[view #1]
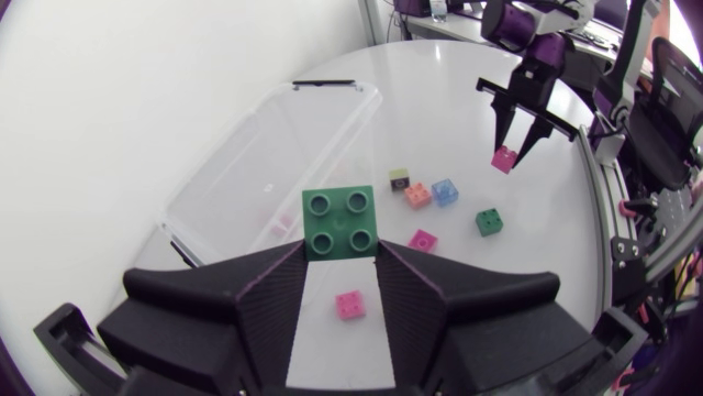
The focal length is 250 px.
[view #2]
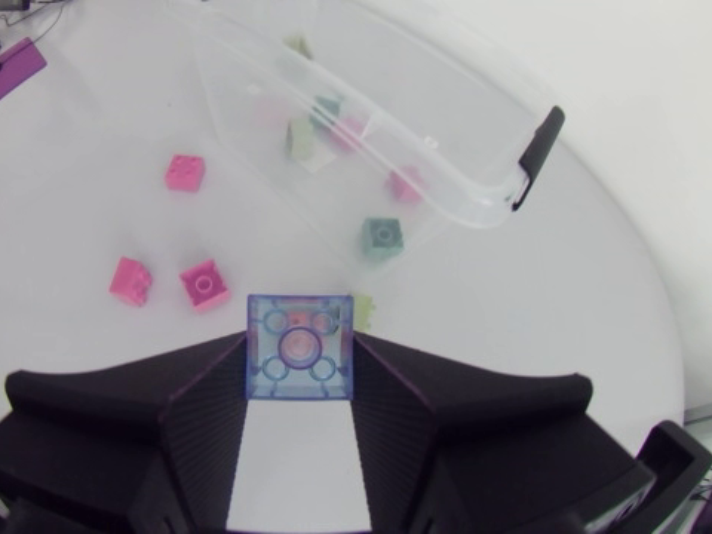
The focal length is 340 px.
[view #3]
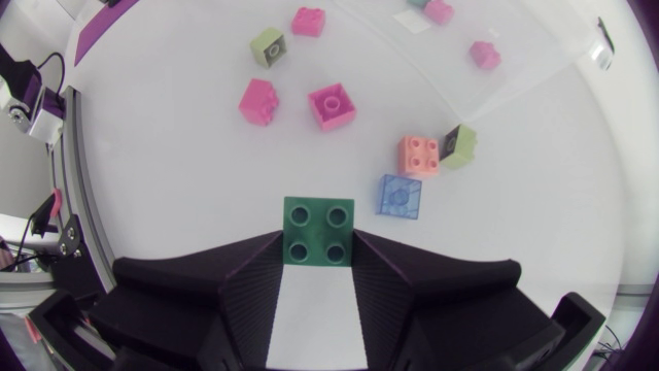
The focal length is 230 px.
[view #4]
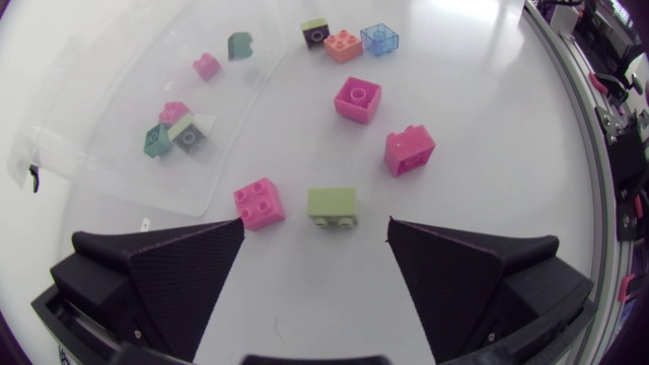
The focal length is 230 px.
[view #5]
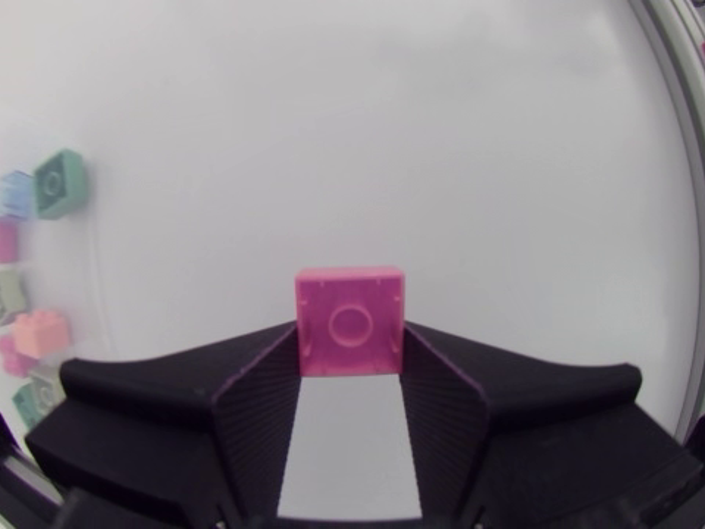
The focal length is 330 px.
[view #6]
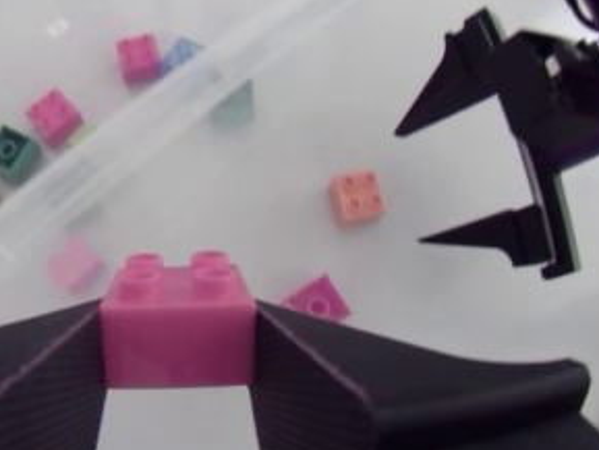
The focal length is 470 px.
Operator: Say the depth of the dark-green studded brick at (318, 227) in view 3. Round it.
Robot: 10cm
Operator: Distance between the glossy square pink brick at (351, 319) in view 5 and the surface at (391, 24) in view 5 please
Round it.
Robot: 15cm
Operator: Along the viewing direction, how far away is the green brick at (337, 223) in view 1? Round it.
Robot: 10cm
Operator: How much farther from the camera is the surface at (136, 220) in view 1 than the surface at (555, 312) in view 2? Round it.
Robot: 10cm
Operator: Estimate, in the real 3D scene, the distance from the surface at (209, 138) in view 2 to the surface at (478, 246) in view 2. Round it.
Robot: 31cm
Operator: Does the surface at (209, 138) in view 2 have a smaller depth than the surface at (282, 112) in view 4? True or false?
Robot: false
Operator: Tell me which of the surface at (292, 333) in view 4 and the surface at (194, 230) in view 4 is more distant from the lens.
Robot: the surface at (292, 333) in view 4
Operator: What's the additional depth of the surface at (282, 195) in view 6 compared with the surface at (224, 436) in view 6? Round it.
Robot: 6cm
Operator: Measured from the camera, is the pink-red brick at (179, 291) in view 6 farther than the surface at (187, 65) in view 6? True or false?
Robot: false
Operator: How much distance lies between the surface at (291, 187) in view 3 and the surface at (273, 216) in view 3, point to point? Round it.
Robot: 3cm
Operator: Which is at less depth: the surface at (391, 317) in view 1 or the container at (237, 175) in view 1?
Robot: the surface at (391, 317) in view 1
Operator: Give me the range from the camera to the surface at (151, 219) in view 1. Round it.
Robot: 49cm
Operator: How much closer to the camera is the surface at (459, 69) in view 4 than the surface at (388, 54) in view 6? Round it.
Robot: 18cm
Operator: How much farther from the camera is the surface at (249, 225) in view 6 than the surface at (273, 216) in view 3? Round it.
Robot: 12cm
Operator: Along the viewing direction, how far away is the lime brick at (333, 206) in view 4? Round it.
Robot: 14cm
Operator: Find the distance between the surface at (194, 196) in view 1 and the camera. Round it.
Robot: 29cm
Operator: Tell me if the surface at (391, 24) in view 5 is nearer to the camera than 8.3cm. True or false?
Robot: false
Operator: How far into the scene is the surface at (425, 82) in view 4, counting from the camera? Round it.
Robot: 20cm
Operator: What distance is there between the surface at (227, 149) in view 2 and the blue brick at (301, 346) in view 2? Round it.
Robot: 29cm
